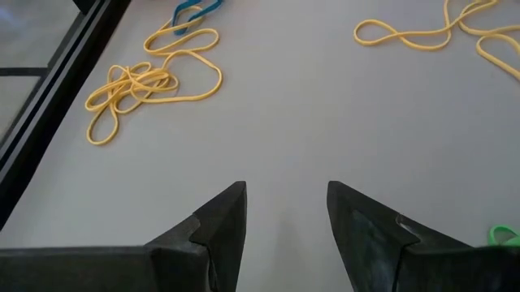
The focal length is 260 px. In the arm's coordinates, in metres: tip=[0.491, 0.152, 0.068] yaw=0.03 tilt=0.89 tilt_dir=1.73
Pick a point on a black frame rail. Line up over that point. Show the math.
Black frame rail: at (26, 140)
Spot straight below the gripper: (294, 231)
Offset right in the picture ≈ -0.213 m
Offset up in the picture ≈ 0.074 m
Picture right, in the arm's axes = (cos(yaw), sin(yaw)) = (cos(0.03), sin(0.03)) = (1.000, 0.030)
Picture up, in the arm's axes = (-sin(yaw), cos(yaw)) = (-0.030, 1.000)
Move = offset right · picture right + offset up · picture up = -0.213 · (1.000, 0.030) + 0.074 · (-0.030, 1.000) = (-0.215, 0.068) m
Target = tip + move = (0.491, 0.152) + (-0.215, 0.068) = (0.276, 0.220) m
Distance to move = √((-0.215)² + 0.068²) = 0.225 m
Lined up to begin with (within 0.02 m)? 0.225 ≥ 0.02, so no
